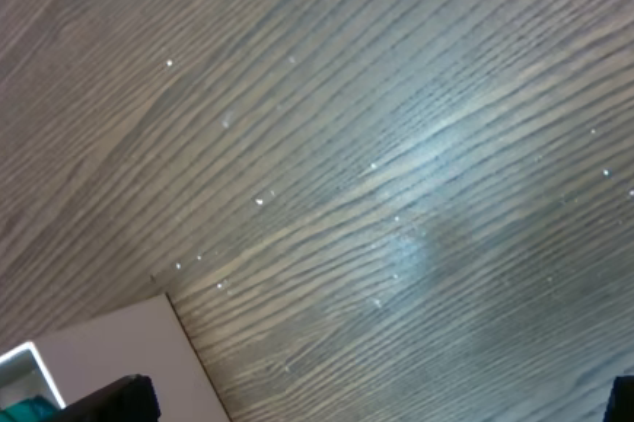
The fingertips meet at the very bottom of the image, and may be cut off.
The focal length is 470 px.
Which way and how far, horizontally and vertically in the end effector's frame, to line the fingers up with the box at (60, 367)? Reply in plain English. The sideways and vertical offset from the gripper's axis to the box at (60, 367) is 157 millimetres to the left and 88 millimetres down.
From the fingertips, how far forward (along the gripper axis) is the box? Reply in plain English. The forward offset of the box from the gripper's fingertips along the tool axis is 111 millimetres.
